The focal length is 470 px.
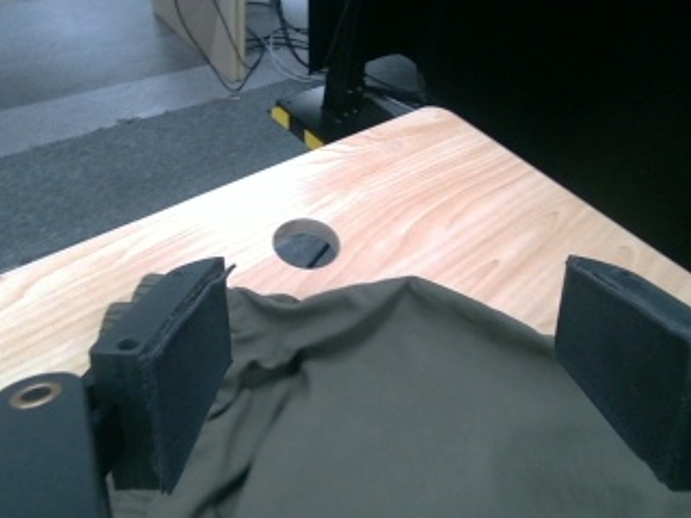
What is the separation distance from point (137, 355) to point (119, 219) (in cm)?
115.5

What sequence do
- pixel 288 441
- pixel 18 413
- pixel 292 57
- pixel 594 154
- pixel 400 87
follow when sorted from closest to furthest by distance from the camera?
pixel 18 413, pixel 288 441, pixel 594 154, pixel 400 87, pixel 292 57

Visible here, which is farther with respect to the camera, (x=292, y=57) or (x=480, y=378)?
(x=292, y=57)

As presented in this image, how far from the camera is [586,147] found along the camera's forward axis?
93.3 cm

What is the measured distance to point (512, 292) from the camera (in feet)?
1.145

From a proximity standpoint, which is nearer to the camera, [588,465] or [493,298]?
[588,465]

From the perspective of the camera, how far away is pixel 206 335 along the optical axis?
3.38 inches

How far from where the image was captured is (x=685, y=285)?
1.264 ft

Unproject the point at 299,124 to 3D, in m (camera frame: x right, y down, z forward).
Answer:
(-0.143, -0.416, 1.443)

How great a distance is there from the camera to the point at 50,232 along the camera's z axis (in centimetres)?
104.3

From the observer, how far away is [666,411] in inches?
2.85

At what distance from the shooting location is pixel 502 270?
1.186ft

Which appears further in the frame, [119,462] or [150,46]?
[150,46]

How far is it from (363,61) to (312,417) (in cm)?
132.2

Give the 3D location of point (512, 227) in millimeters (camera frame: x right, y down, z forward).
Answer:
(142, -27, 397)

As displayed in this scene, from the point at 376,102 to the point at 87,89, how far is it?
88.8cm

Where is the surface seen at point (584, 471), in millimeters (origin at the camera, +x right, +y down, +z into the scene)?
(122, 109, 239)

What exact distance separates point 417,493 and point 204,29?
1.663 m

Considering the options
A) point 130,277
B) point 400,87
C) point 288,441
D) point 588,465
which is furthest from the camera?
point 400,87

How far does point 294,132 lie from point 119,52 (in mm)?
692

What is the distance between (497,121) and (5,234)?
1171 millimetres

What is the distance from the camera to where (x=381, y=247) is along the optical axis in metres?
0.358

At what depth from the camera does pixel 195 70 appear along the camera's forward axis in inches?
61.67

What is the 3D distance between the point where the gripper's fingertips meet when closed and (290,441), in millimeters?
137

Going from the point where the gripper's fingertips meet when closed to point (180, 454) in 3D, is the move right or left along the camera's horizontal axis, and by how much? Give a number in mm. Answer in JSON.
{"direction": "left", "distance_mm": 36}

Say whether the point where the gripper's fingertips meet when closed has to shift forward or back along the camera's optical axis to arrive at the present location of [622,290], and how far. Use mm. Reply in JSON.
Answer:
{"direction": "back", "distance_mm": 29}

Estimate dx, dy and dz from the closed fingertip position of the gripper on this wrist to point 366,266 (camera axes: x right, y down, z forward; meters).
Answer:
(0.006, -0.002, 0.229)
